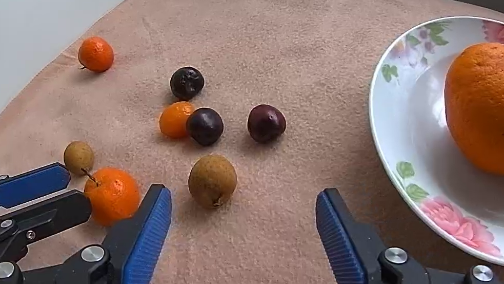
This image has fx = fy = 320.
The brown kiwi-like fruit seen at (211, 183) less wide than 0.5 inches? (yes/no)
No.

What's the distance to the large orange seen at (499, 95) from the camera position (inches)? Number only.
4.3

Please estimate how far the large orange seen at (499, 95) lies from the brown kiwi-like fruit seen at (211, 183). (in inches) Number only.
6.0

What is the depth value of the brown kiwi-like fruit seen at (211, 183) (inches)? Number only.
6.5

